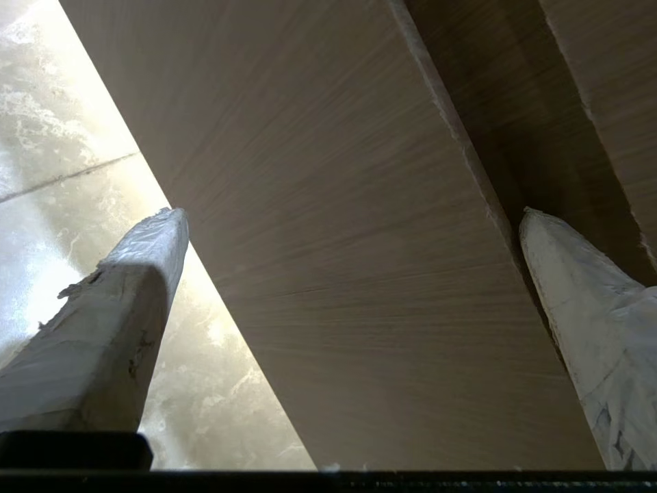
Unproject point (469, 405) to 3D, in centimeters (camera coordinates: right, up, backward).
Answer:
(5.0, -5.7, -15.7)

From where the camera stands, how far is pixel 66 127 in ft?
1.596

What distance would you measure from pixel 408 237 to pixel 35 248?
45.3 cm

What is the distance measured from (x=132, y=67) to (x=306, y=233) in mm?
162

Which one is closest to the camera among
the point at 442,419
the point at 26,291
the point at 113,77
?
the point at 442,419

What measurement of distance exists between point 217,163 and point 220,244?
6.0 cm

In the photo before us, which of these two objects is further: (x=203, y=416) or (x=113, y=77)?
(x=203, y=416)

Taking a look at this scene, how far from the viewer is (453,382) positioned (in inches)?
6.23

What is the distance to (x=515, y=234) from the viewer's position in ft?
0.395

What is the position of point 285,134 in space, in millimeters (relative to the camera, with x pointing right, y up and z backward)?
(-16, 43, -168)

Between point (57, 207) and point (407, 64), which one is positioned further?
point (57, 207)

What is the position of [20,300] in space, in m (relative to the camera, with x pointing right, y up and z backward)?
(-0.311, -0.055, -0.436)

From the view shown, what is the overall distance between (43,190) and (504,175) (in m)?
0.495

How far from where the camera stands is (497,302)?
128 millimetres

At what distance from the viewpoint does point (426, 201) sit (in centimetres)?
13.1

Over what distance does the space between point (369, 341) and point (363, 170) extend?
78 millimetres

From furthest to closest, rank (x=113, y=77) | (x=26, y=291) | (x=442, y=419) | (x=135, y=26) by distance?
(x=26, y=291), (x=113, y=77), (x=135, y=26), (x=442, y=419)

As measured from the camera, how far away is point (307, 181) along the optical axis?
17.1 cm

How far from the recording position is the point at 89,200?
486mm

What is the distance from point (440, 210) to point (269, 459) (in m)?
0.505

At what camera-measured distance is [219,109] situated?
0.197 m

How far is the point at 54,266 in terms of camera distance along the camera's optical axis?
457 mm

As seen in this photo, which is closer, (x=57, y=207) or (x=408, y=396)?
(x=408, y=396)
